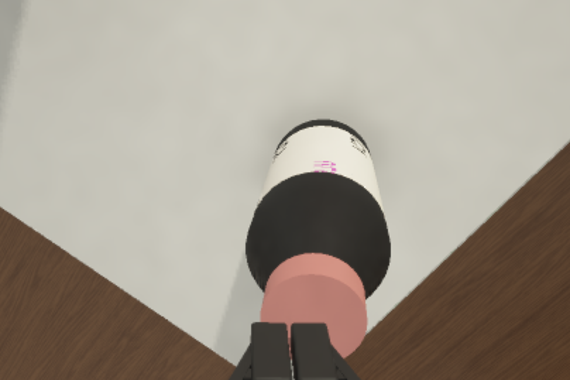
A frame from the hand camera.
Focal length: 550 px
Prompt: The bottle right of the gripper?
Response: Yes.

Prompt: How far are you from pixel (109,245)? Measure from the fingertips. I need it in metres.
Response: Roughly 0.211 m.

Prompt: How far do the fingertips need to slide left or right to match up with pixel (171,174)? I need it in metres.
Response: Left: 0.051 m.

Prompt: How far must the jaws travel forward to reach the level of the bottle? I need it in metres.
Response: Roughly 0.045 m.

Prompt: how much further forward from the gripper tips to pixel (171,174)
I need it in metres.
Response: Roughly 0.175 m.

